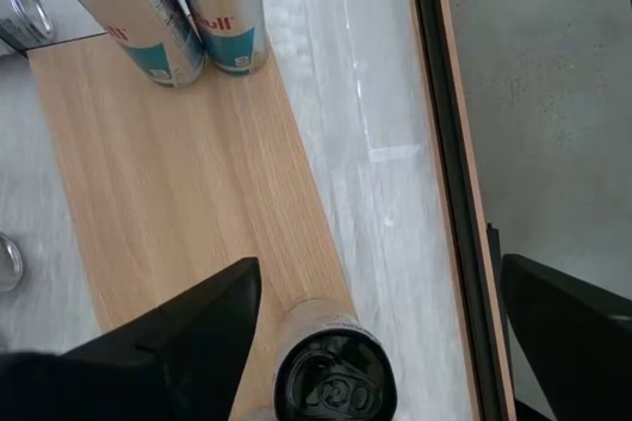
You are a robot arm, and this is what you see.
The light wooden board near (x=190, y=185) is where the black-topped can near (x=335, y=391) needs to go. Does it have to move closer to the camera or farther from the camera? farther
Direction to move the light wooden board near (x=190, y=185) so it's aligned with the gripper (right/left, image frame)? right
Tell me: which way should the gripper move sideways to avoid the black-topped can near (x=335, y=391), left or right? right
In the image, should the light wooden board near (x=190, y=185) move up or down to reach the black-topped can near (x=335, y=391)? down
